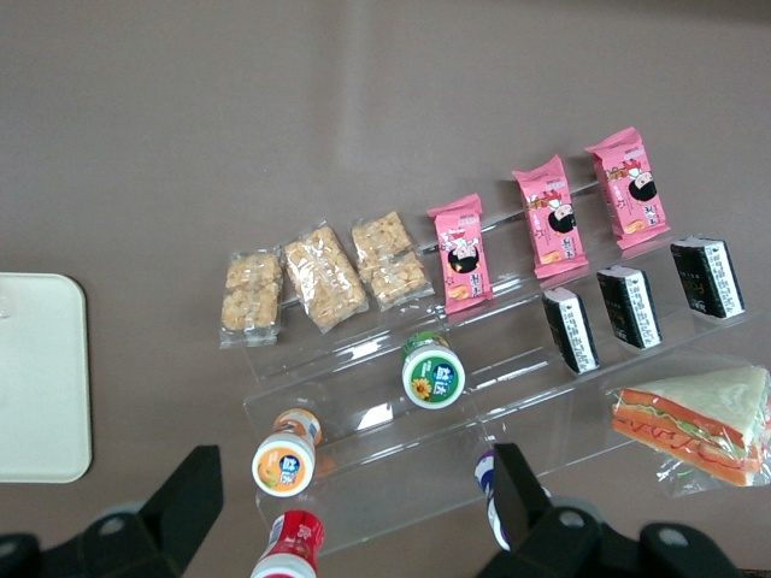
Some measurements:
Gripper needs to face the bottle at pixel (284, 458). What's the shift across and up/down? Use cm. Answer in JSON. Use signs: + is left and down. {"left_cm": 8.7, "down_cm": 13.2}
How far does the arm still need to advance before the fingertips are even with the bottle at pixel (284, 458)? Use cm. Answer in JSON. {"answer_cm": 24.8}
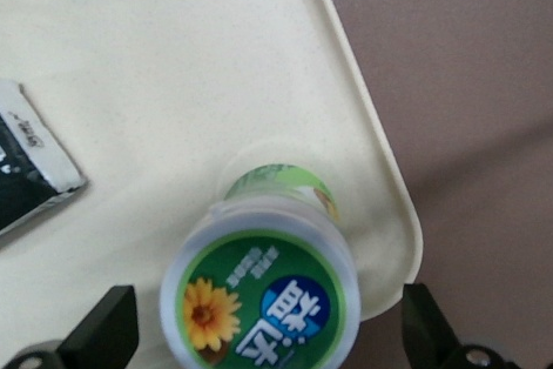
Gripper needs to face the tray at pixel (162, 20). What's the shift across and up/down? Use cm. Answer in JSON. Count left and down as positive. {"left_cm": 5.0, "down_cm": -9.6}
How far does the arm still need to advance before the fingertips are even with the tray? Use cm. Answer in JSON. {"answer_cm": 5.1}
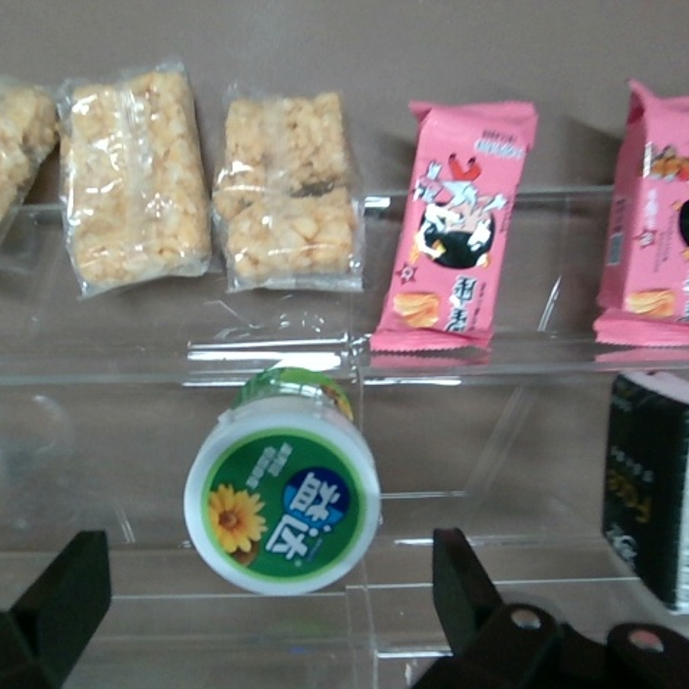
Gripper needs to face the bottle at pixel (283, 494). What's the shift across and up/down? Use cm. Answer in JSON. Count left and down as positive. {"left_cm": -0.2, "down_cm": -1.2}
